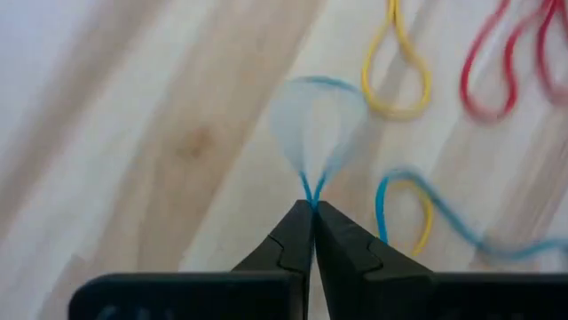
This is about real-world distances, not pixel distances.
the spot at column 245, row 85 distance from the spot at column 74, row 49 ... 7 cm
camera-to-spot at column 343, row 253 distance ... 7 cm
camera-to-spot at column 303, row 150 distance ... 14 cm
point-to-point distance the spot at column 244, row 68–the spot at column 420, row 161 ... 10 cm
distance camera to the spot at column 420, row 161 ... 15 cm
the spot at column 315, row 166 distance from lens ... 14 cm
